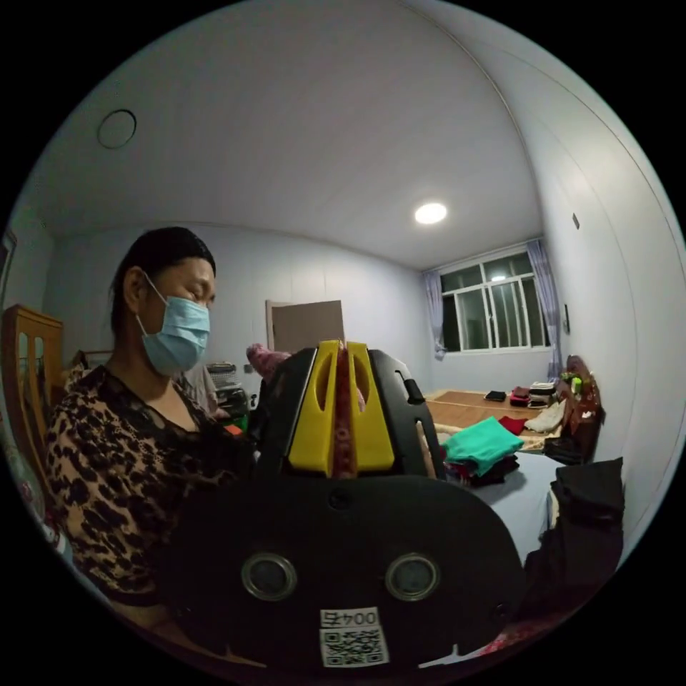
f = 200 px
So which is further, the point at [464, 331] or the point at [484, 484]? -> point at [464, 331]
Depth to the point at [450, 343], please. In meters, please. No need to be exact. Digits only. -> 3.8
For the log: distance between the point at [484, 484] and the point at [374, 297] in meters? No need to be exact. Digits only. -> 3.2
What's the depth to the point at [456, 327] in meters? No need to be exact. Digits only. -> 3.7
